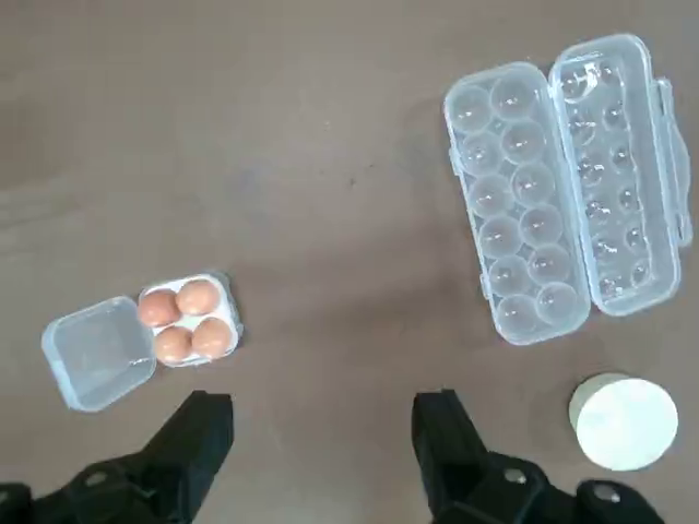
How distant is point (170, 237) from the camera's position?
501 mm

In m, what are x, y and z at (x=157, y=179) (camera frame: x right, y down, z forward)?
(-0.226, -0.101, 0.488)

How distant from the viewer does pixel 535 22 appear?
1.487 ft

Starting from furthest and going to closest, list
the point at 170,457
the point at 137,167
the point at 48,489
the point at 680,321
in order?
the point at 48,489 > the point at 680,321 > the point at 137,167 > the point at 170,457

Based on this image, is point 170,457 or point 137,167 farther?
point 137,167

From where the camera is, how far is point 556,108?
0.445 meters

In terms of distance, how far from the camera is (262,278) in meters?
0.511

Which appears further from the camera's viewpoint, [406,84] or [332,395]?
[332,395]

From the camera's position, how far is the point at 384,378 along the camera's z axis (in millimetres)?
536

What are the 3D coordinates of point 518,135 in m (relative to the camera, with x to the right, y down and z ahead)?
(0.182, -0.144, 0.463)

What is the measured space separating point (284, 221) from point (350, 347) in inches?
6.91

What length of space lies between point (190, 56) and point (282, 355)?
362 mm

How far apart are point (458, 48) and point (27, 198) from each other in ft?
1.716

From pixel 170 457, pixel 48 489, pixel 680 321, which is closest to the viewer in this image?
pixel 170 457

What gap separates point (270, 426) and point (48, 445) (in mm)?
297

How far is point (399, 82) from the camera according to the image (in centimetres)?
46.6

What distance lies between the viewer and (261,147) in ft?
1.578

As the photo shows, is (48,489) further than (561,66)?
Yes

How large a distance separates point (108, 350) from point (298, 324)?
0.213 m

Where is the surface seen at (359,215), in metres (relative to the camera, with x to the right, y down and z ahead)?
(0.008, -0.060, 0.495)

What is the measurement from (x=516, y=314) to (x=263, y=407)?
0.336 m

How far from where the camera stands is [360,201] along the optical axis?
1.615 feet

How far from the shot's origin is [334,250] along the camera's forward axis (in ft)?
1.653
